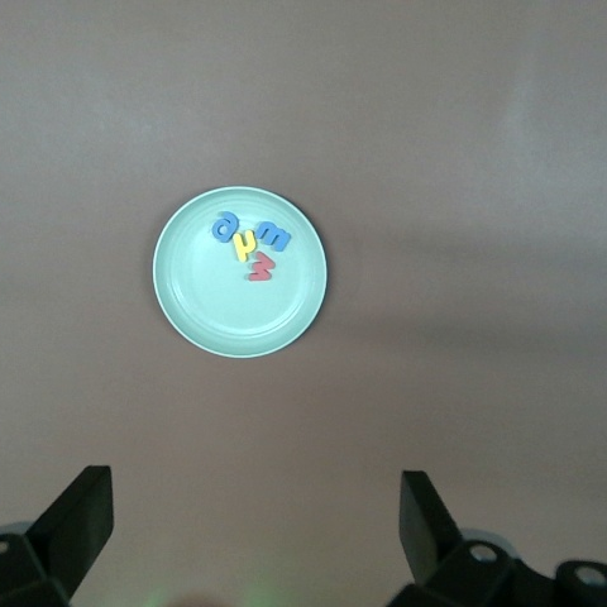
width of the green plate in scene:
20 cm.
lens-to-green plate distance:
59 cm.
